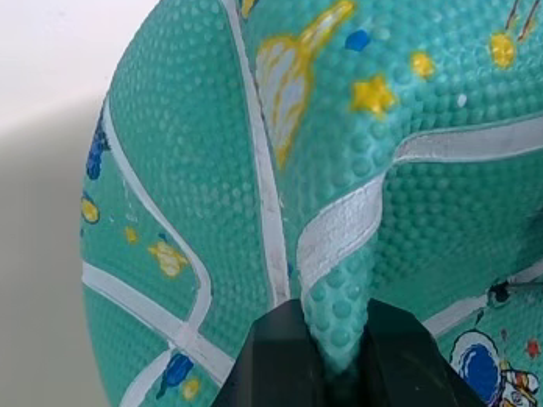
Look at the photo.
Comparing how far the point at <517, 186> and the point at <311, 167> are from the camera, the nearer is the point at <311, 167>.
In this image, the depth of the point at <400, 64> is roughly 8 cm.
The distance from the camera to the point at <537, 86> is 10 cm.
